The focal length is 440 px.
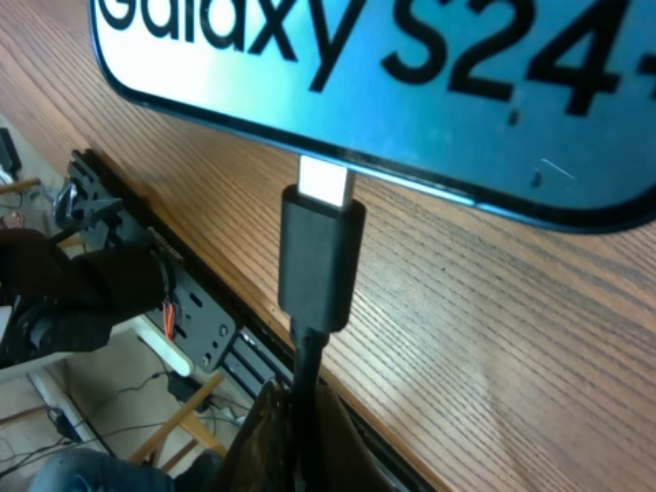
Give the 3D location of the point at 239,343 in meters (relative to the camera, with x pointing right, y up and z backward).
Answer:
(-0.074, -0.081, -0.368)

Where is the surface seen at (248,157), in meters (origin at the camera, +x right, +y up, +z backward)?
(-0.062, 0.069, -0.343)

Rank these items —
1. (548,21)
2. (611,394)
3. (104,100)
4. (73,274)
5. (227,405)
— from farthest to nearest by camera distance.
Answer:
1. (227,405)
2. (104,100)
3. (73,274)
4. (611,394)
5. (548,21)

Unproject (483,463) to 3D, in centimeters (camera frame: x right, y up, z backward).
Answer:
(10.5, -14.8, -30.4)

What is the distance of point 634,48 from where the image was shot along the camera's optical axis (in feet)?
0.11

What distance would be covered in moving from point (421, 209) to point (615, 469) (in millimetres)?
190

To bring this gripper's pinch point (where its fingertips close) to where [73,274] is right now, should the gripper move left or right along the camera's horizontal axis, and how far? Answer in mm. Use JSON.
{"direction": "left", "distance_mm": 165}

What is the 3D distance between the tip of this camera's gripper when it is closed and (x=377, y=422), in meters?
0.27

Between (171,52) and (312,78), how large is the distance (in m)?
0.02

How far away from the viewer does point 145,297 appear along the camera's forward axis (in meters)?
0.35

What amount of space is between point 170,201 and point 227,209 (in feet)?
0.23

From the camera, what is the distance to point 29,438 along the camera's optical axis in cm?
248.6

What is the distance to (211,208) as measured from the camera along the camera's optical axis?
0.37 metres

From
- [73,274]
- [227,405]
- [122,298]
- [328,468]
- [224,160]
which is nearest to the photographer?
[328,468]

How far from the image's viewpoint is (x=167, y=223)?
40.6 cm

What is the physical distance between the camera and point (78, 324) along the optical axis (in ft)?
0.95

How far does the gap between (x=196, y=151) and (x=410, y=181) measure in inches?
13.86

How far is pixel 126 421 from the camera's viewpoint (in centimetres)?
222.1

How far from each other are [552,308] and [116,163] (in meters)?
0.39

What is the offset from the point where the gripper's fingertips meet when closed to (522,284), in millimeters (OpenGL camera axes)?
(119, 12, -170)

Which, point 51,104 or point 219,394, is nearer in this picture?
point 51,104

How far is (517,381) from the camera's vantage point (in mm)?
280

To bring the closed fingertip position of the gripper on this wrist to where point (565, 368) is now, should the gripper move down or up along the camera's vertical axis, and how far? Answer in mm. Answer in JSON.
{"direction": "down", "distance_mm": 37}

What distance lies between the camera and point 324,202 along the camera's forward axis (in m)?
0.07

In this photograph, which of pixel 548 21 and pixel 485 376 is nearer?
pixel 548 21

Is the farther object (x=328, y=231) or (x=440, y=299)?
(x=440, y=299)

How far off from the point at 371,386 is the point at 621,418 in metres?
0.15
